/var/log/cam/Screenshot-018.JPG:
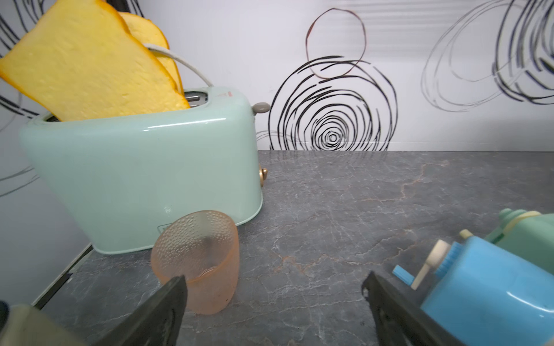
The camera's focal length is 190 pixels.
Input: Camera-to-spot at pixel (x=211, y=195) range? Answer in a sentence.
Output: Its depth is about 9.1 in.
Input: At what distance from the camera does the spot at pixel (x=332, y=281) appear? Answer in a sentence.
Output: That's 8.8 in.
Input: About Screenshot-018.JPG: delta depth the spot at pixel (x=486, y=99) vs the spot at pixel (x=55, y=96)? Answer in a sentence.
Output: It's 10.1 in farther away.
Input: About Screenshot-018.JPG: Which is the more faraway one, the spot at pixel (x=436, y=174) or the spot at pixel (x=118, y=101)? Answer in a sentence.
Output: That's the spot at pixel (x=436, y=174).
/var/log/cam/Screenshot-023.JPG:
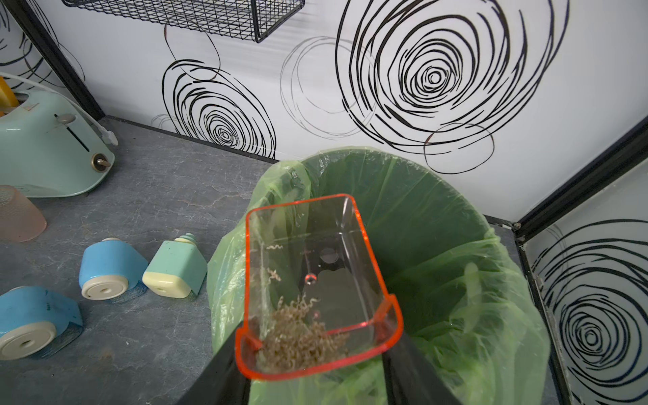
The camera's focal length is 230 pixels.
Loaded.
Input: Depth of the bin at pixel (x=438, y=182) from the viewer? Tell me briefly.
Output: Looks like 8.7 in.
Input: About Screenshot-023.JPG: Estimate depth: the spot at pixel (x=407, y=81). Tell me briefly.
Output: Depth: 15.7 in.
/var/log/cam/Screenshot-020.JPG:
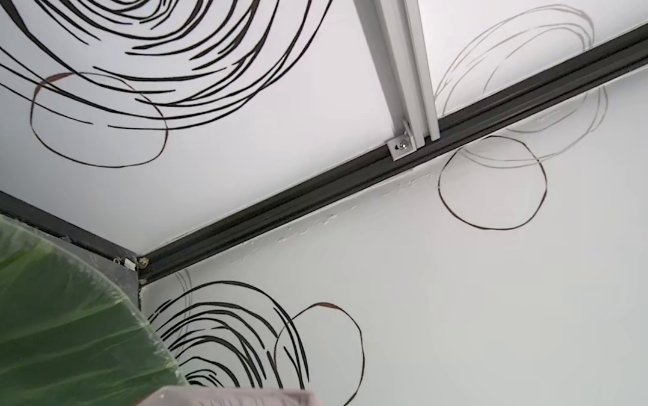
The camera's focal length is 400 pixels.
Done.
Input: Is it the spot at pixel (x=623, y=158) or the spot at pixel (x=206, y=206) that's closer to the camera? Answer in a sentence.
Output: Pretty sure it's the spot at pixel (x=623, y=158).
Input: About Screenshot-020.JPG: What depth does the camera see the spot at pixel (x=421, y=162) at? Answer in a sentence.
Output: I'd say 20.4 in.
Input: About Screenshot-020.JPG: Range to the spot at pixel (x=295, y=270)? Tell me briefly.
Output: About 20.8 in.
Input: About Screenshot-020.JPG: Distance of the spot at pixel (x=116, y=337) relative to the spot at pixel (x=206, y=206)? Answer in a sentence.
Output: The distance is about 15.1 in.
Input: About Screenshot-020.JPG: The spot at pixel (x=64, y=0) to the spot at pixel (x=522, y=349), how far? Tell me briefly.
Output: Best guess: 19.2 in.
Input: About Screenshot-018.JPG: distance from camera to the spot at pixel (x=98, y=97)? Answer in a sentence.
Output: It's 7.4 in away.
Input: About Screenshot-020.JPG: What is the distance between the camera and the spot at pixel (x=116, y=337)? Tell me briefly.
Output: Roughly 6.5 in.
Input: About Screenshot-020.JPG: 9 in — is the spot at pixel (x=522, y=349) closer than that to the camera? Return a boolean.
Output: false
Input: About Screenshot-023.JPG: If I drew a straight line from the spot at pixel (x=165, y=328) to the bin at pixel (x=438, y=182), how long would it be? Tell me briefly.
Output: About 16.7 in.
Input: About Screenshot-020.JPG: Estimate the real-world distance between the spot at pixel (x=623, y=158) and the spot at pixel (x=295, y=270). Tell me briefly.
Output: Close to 15.5 in.
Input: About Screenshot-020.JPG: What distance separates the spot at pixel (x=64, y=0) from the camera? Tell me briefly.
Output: Estimated at 12.1 in.
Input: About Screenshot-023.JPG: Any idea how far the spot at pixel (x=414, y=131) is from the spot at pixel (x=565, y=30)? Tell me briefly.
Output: Looks like 8.6 in.
